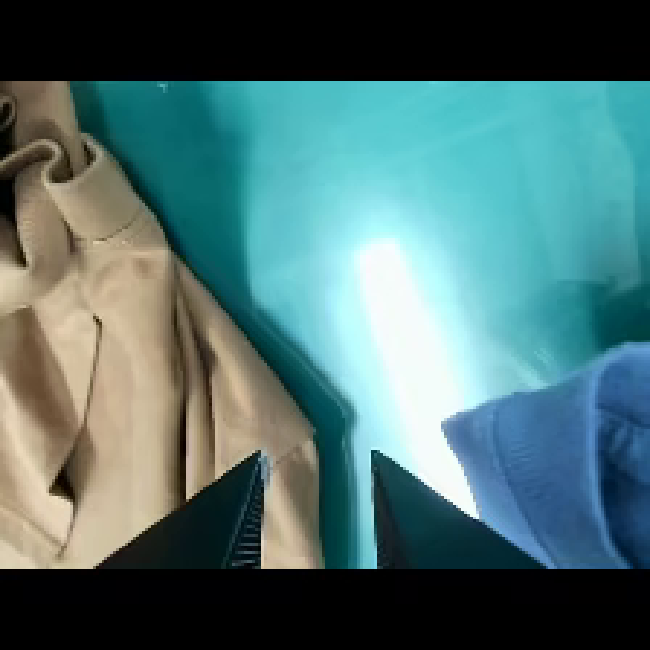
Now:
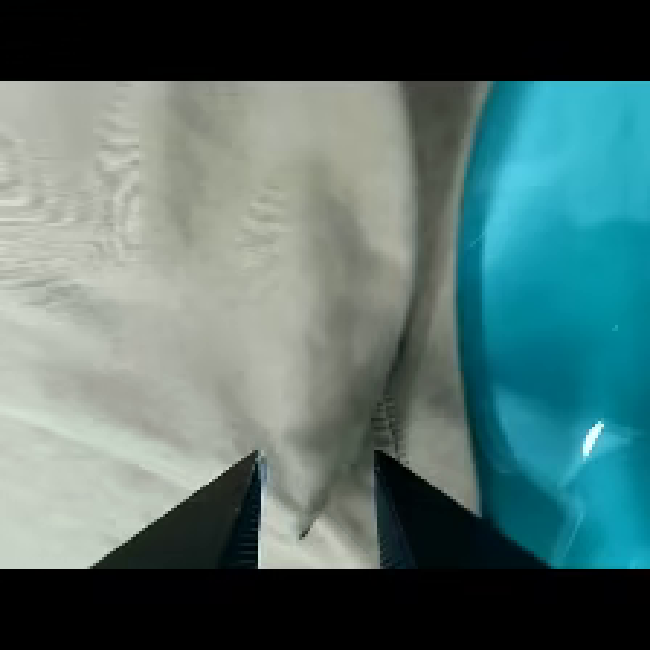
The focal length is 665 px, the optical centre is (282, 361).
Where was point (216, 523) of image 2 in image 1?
on the gripper
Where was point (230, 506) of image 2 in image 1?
on the gripper
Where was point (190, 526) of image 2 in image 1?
on the gripper
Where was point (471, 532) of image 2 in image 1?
on the gripper
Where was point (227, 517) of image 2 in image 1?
on the gripper
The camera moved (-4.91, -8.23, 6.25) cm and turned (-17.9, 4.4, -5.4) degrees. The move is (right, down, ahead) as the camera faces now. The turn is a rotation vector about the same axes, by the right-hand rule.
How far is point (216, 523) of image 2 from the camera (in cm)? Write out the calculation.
Match in image 1: it moves with the camera, so can't triangulate
Depth by eye ≈ 14.7 cm
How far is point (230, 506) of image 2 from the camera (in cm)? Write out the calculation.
Match in image 1: it moves with the camera, so can't triangulate
Depth by eye ≈ 15.7 cm
